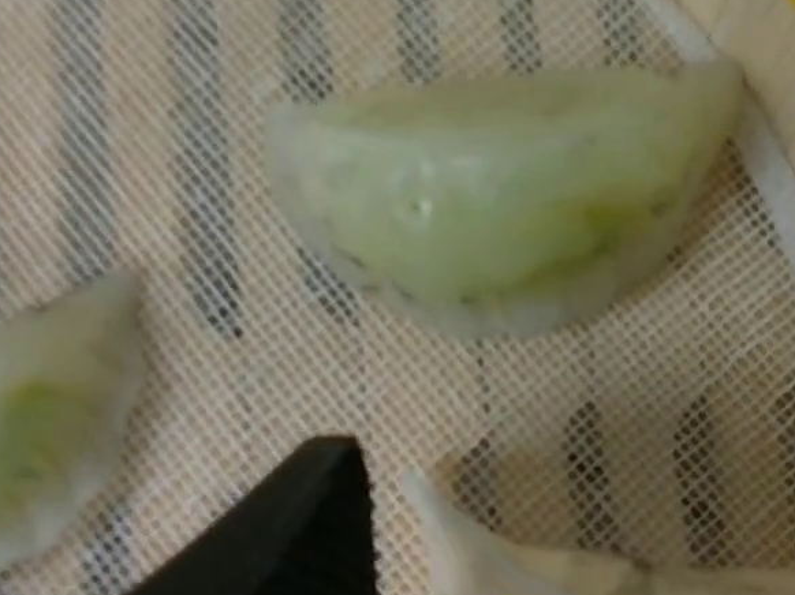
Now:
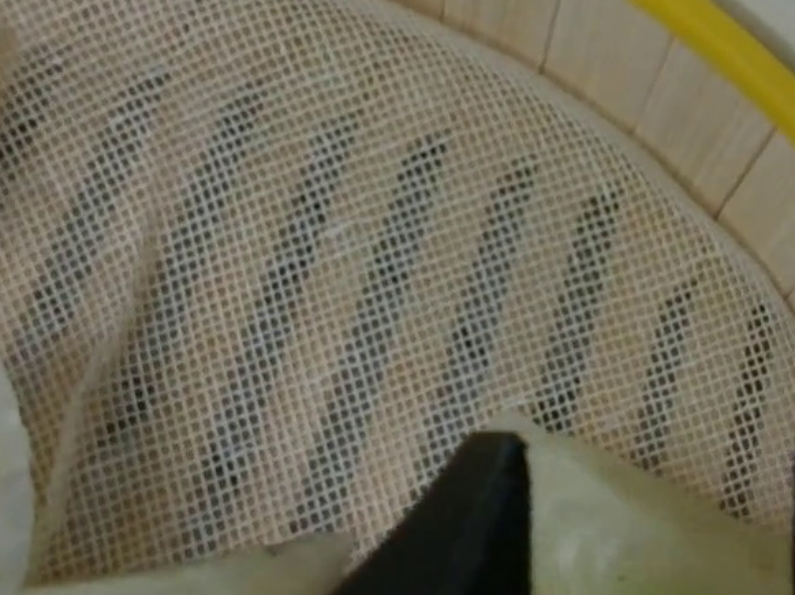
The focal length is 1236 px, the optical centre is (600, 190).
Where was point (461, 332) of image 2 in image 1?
[173, 36]
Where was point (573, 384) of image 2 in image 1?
[317, 46]
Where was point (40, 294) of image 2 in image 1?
out of view
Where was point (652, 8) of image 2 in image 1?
out of view
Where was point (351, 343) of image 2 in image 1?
[62, 88]
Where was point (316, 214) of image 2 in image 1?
out of view
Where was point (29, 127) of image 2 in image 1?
out of view
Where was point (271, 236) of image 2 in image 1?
out of view
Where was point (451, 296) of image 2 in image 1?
[149, 0]
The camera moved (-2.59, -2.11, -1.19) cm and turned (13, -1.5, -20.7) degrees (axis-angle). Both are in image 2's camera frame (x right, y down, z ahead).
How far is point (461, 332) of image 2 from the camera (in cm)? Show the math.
Match in image 1: (173, 36)
Lens distortion: small
With the camera's turn undone = (173, 36) rotated by (-13, 1.5, 20.7) degrees = (245, 179)
Disparity in x = 245 - 461 = -216 px
Pixels from centre = 245 - 600 = -355 px
Depth = (focal length * move right - pixels from centre * move ahead) / disparity = (1236 * (-2.59) - (-355) * (-1.19)) / (-216) = (-3201.24 - 422.45) / (-216) = -3623.69 / (-216) = 16.8 cm
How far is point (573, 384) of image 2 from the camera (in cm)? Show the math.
Match in image 1: (317, 46)
Lens distortion: small
With the camera's turn undone = (317, 46) rotated by (-13, 1.5, 20.7) degrees = (371, 238)
Disparity in x = 371 - 573 = -202 px
Pixels from centre = 371 - 600 = -229 px
Depth = (focal length * move right - pixels from centre * move ahead) / disparity = (1236 * (-2.59) - (-229) * (-1.19)) / (-202) = (-3201.24 - 272.51) / (-202) = -3473.75 / (-202) = 17.2 cm
